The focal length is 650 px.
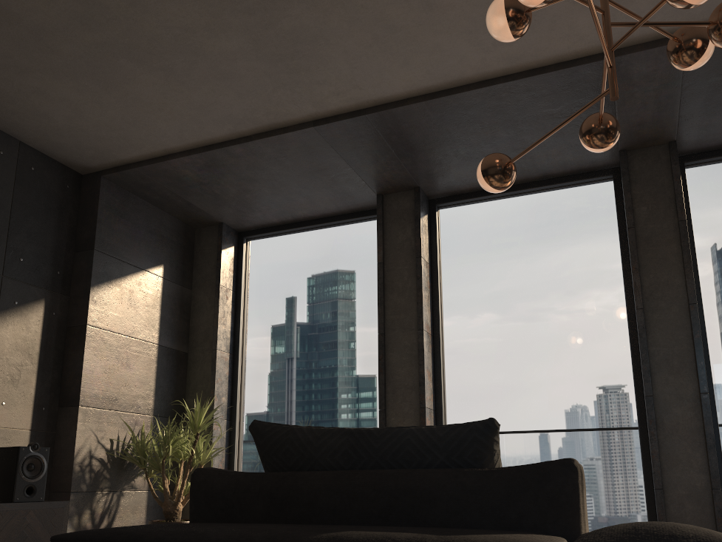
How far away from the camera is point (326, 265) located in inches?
232

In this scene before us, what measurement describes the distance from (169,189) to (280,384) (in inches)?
74.6

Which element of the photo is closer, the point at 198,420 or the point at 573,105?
the point at 573,105

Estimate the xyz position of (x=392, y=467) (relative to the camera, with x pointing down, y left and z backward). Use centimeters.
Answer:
(37, -6, -120)

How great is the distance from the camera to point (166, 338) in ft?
18.6

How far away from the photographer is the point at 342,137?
468 cm

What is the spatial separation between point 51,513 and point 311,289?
2.78 meters

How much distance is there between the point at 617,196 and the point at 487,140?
1.15m

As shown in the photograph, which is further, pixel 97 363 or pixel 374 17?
pixel 97 363

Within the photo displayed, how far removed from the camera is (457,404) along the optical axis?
16.6ft

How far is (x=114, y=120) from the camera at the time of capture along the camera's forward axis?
4.55 meters

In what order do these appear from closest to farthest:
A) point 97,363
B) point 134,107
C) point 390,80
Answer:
point 390,80, point 134,107, point 97,363

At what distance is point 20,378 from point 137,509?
1.40 m

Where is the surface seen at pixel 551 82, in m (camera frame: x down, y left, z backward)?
(-1.14, -1.16, -4.06)

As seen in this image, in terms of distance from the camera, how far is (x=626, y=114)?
4.39 metres

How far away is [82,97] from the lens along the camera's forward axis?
4295 millimetres

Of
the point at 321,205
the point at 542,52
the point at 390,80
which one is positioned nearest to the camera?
the point at 542,52

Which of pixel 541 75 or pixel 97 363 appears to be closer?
pixel 541 75

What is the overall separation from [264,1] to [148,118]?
145cm

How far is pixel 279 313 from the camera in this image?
595 cm

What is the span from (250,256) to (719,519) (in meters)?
4.36

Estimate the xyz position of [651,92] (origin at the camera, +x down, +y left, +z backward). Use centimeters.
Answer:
(-111, -181, -416)

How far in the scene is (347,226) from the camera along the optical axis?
5931 mm
